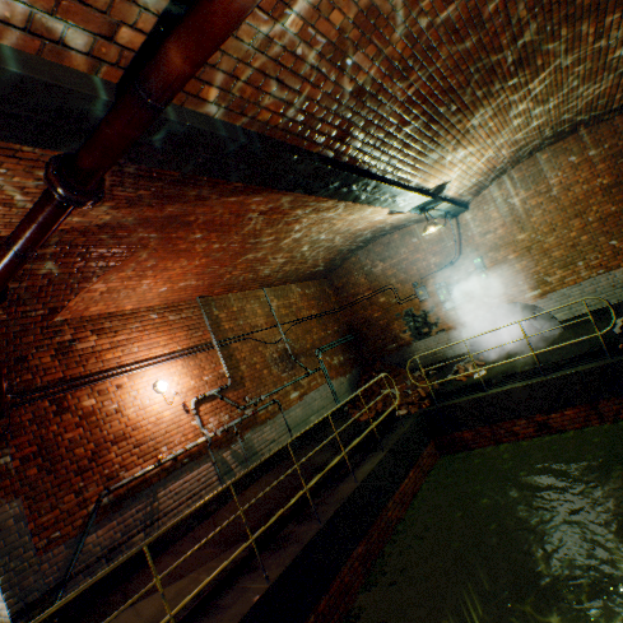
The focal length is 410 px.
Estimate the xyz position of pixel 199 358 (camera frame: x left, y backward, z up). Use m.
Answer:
(2.29, -8.42, -0.97)

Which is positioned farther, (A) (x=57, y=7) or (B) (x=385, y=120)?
(B) (x=385, y=120)

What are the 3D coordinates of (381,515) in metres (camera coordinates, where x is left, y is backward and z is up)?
(-1.28, -7.39, -3.71)

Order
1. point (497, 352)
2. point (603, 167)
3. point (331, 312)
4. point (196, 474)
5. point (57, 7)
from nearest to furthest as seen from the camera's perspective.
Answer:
point (57, 7) < point (196, 474) < point (603, 167) < point (497, 352) < point (331, 312)

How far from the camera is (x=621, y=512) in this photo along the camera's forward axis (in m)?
8.15

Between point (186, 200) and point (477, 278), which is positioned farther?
point (477, 278)

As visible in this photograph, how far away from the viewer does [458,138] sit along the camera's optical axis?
644 centimetres

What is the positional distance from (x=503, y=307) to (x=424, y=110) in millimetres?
7140

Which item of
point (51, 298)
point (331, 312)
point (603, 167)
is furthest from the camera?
point (331, 312)

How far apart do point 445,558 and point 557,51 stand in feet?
30.1

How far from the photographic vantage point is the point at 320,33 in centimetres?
309

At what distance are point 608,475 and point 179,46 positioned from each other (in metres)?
10.2

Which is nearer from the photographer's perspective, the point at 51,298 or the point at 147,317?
the point at 51,298

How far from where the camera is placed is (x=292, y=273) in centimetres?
1116

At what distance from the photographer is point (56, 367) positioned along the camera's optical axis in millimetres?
6314

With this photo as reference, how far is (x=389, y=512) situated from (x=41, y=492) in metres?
5.63

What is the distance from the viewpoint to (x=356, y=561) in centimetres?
644

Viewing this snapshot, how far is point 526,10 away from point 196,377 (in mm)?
7479

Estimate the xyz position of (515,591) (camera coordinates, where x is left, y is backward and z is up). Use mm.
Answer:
(-4709, -9295, -6461)

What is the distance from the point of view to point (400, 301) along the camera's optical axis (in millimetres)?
12373

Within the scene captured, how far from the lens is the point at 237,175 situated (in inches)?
156

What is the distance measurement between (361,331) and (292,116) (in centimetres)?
1000

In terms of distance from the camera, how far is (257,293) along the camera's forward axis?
34.8 feet
